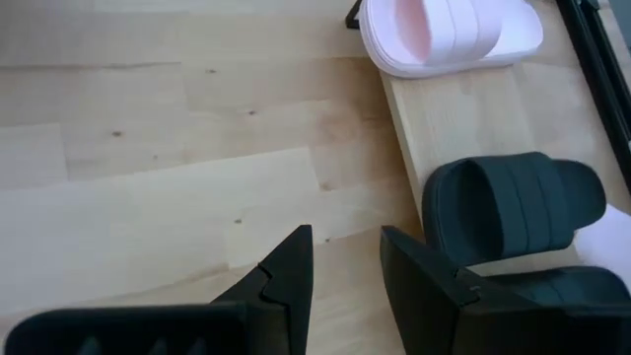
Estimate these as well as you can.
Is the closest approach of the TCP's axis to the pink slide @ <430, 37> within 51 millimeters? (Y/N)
N.

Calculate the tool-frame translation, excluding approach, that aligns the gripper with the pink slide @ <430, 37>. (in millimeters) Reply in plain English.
To center the pink slide @ <430, 37> on the tool axis, the gripper moves 87 millimeters right and 78 millimeters up.

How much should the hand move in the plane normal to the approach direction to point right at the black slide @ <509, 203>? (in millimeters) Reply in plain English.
The in-plane displacement from the gripper axis to the black slide @ <509, 203> amounts to 147 millimeters right and 52 millimeters down.

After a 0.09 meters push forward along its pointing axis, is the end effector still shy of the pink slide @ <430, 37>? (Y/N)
Y.

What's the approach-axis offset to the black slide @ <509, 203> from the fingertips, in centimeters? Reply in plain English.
The approach depth from the fingertips to the black slide @ <509, 203> is about 14.4 centimeters.

